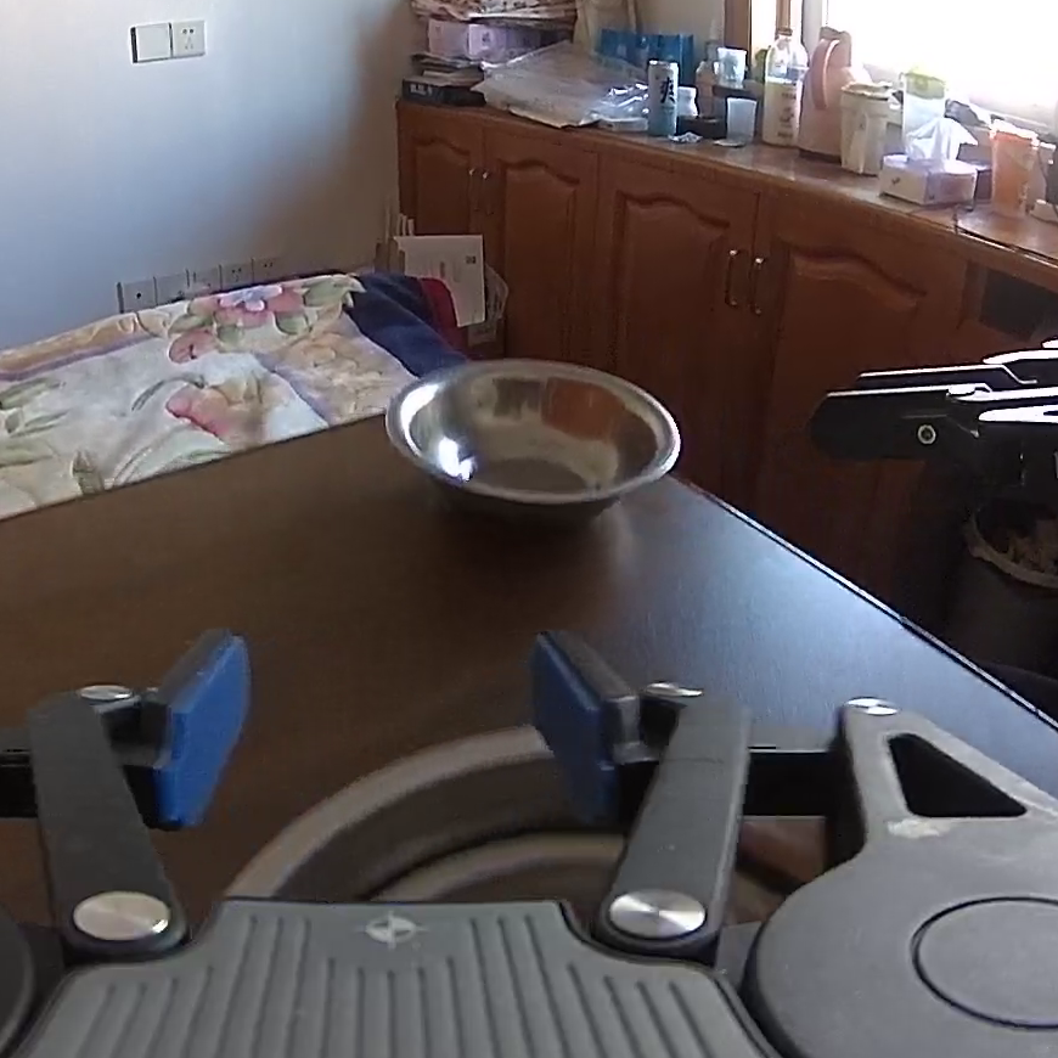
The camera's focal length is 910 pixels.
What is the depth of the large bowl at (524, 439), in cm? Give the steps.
Physical size ≈ 12.9 cm
Edges: (389, 435), (679, 444)
Apparent size = sqrt((679 - 389)^2 + (444 - 435)^2) = 290 px
Distance = focal length * physical size / apparent size = 910 * 12.9 / 290 = 40.5 cm
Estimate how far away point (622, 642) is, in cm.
32.7
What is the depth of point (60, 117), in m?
1.811
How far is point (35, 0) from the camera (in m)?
1.676
